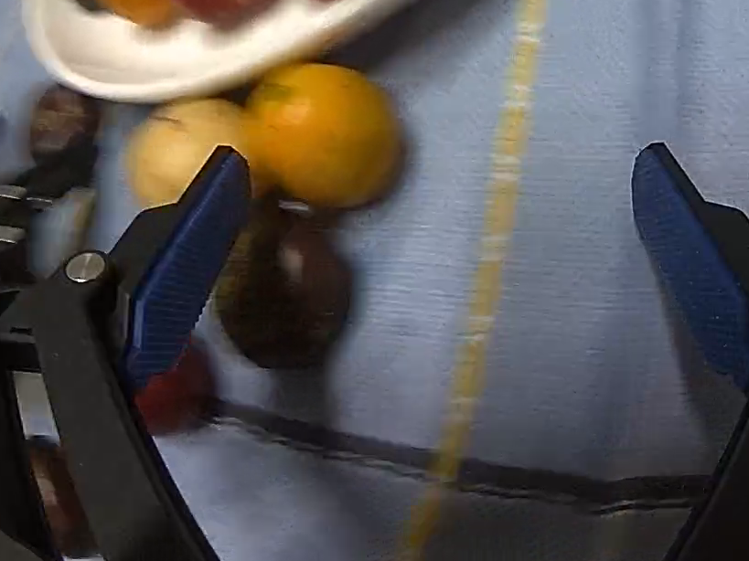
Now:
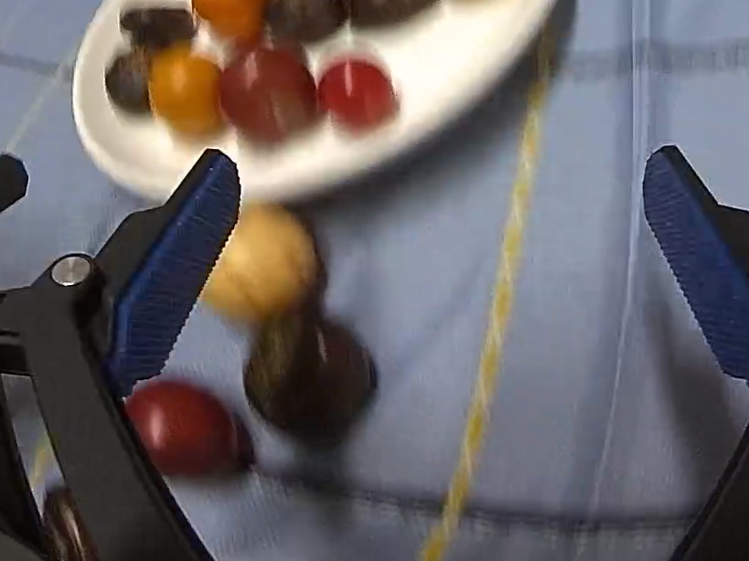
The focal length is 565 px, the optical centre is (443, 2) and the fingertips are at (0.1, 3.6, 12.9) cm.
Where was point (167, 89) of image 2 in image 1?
out of view
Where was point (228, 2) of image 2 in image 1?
out of view
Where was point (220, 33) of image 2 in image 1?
out of view
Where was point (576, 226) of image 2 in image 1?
[589, 106]
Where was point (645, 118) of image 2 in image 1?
out of view
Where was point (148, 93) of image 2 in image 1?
out of view
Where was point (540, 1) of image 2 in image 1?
out of view
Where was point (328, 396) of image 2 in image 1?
[305, 323]
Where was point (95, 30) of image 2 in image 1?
out of view
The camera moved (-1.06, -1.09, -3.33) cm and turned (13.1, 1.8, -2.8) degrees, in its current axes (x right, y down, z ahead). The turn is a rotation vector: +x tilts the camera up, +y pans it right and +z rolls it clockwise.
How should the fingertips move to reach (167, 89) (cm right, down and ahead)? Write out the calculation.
In image 1: out of view, so can't triangulate
Estimated depth ≈ 21.2 cm
Right of the camera ≈ -11.4 cm
Down from the camera ≈ 3.6 cm
Offset = (right, down, depth) - fingertips = (-11.4, 3.6, 21.2) - (0.1, 3.6, 12.9) = (-11.5, 0.0, 8.3) cm
Between the fingers? no
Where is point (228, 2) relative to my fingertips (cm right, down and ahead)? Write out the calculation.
In image 1: out of view, so can't triangulate
Estimated depth ≈ 25.8 cm
Right of the camera ≈ -10.4 cm
Down from the camera ≈ 0.0 cm
Offset = (right, down, depth) - fingertips = (-10.4, 0.0, 25.8) - (0.1, 3.6, 12.9) = (-10.5, -3.6, 12.9) cm
Between the fingers? no
